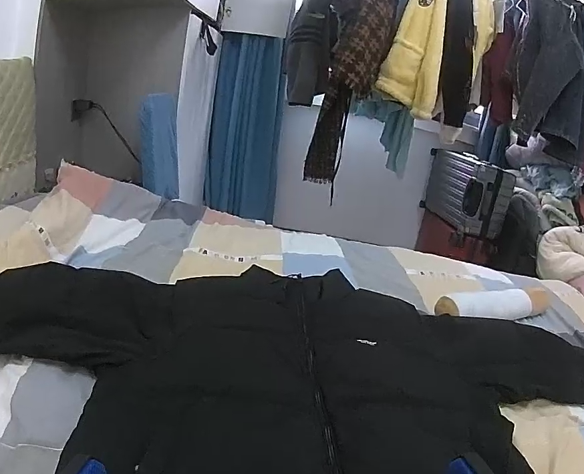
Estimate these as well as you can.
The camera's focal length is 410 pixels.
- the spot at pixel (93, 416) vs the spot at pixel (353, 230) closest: The spot at pixel (93, 416).
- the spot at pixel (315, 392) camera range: 20.8 inches.
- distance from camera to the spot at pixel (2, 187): 41.3 inches.
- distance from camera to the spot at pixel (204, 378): 20.4 inches.
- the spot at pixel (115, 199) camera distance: 44.8 inches.
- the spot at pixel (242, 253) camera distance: 40.0 inches.
